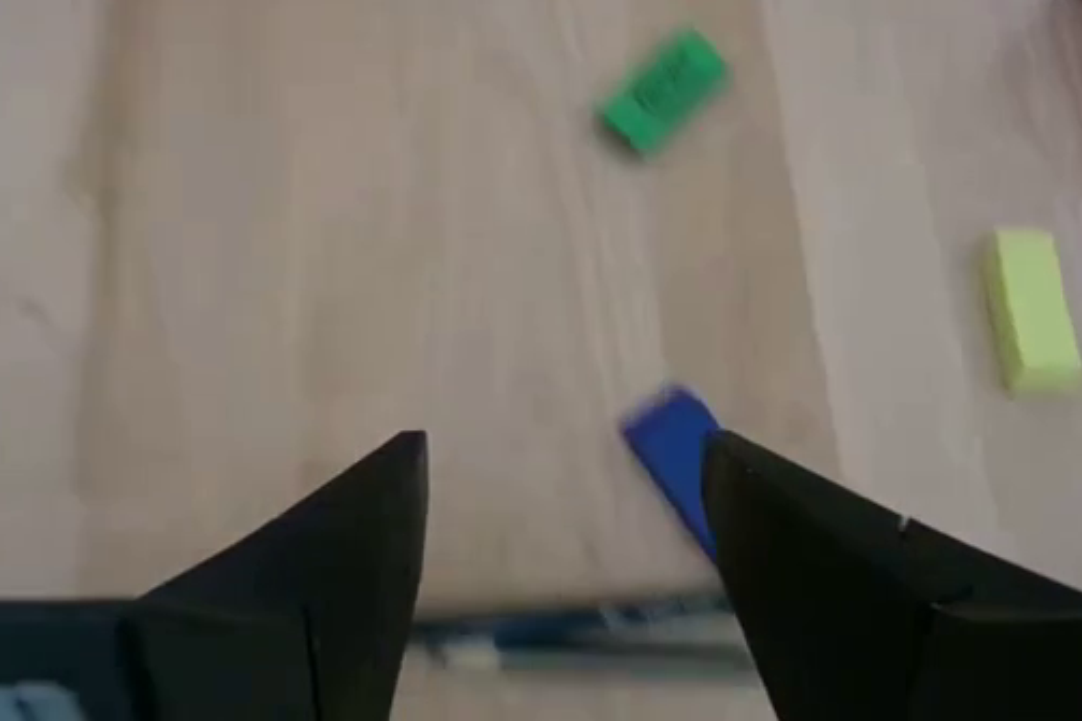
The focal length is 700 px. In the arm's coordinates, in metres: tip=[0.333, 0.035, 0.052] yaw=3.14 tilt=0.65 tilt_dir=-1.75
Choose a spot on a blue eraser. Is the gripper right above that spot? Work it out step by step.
Blue eraser: at (674, 459)
Spot straight below the gripper: (501, 485)
Offset right in the picture ~ 0.043 m
Offset up in the picture ~ 0.006 m
Picture right, in the arm's axes = (cos(yaw), sin(yaw)) = (cos(3.14), sin(3.14)) = (-1.000, 0.002)
Picture up, in the arm's axes = (-sin(yaw), cos(yaw)) = (-0.002, -1.000)
Move = offset right * picture right + offset up * picture up = 0.043 * (-1.000, 0.002) + 0.006 * (-0.002, -1.000) = (-0.043, -0.006) m
Target = tip + move = (0.333, 0.035) + (-0.043, -0.006) = (0.290, 0.029) m
Length of the move = sqrt((-0.043)**2 + (-0.006)**2) = 0.043 m
Lined up (within 0.02 m)? 0.043 >= 0.02, so no
